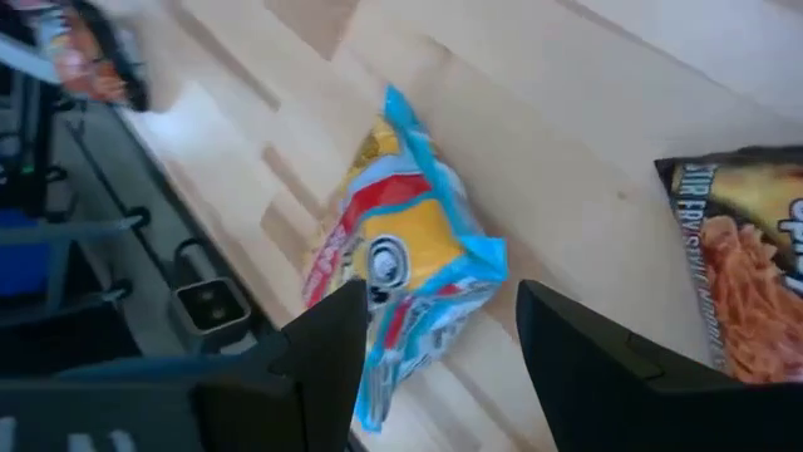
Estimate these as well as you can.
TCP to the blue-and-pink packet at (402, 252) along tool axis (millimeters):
40
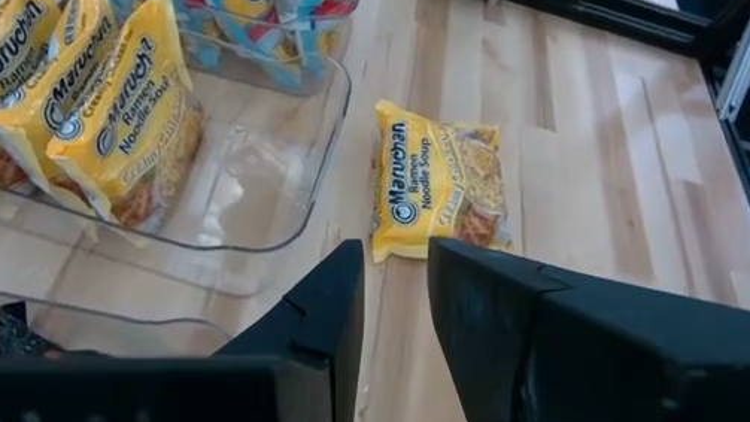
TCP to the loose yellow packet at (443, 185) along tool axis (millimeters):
289
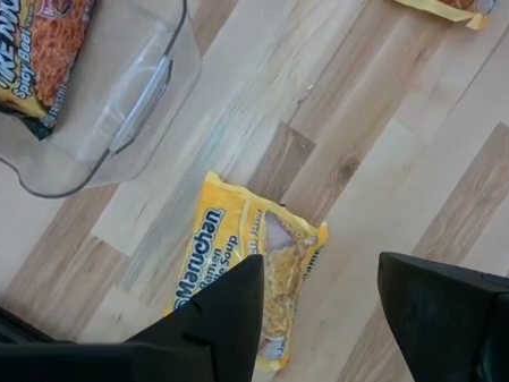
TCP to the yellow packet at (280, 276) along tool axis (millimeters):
170
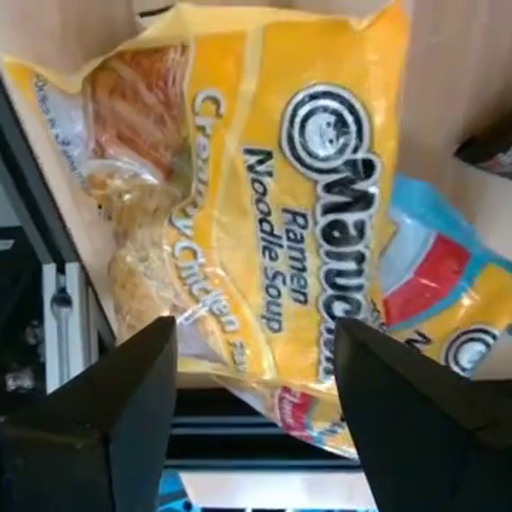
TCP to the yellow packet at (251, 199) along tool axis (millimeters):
26
